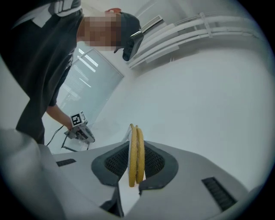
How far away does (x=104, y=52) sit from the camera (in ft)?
4.243

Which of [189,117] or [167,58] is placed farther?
[167,58]

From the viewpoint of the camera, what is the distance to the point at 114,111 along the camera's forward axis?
146.0 cm

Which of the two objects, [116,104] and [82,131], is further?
[116,104]

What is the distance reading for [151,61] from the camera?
1.745 metres

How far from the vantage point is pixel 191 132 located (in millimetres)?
384

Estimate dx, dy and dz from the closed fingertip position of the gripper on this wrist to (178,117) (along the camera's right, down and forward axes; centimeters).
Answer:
(36.7, 2.5, 40.4)

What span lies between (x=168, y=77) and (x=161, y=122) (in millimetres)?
726

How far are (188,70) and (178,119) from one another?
76.0cm

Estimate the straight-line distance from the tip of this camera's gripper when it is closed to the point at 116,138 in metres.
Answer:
0.907

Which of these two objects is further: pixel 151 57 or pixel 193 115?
pixel 151 57

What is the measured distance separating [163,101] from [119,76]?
1.439 metres

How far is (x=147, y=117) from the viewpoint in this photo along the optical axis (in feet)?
2.460

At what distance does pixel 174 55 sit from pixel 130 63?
1222mm

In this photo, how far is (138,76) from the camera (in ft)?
6.210

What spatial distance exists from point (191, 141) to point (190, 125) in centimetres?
12.4

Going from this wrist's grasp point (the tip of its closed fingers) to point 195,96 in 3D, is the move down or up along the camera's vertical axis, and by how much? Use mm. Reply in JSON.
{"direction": "up", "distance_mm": 172}

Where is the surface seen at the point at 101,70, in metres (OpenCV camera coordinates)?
(-0.860, -0.937, 1.314)

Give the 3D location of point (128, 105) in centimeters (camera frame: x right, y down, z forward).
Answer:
(-16.2, -6.8, 120.7)

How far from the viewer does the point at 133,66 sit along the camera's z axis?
1700 millimetres

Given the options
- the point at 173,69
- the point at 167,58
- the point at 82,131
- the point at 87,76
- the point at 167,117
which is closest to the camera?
the point at 82,131

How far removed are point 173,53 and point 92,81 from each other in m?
2.138

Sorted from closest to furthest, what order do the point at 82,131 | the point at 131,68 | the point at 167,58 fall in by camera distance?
the point at 82,131 → the point at 167,58 → the point at 131,68

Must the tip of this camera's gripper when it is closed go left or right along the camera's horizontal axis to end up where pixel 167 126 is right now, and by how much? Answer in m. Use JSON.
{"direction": "right", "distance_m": 0.280}

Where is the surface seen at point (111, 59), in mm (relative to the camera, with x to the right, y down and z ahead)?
(-680, -1364, 1449)

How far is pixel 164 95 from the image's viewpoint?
761 mm

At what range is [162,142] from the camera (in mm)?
488
